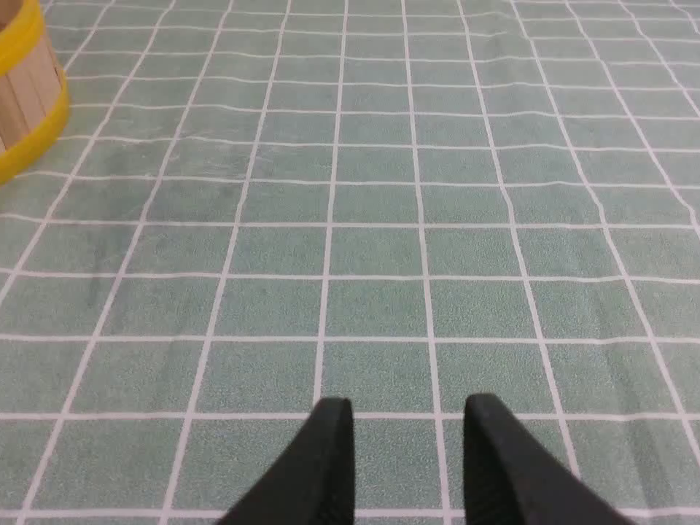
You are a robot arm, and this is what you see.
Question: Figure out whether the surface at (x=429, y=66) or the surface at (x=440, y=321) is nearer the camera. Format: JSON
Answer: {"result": "surface at (x=440, y=321)"}

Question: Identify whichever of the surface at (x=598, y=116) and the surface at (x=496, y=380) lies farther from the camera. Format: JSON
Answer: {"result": "surface at (x=598, y=116)"}

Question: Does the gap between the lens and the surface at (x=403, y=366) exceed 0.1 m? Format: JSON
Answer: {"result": true}

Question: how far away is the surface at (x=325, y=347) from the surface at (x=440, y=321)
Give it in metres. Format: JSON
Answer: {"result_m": 0.047}

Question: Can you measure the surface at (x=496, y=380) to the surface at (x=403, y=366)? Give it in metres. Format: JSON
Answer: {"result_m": 0.034}

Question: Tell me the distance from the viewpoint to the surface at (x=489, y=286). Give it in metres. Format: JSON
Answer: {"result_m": 0.276}

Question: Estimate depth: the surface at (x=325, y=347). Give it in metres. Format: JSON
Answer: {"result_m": 0.252}

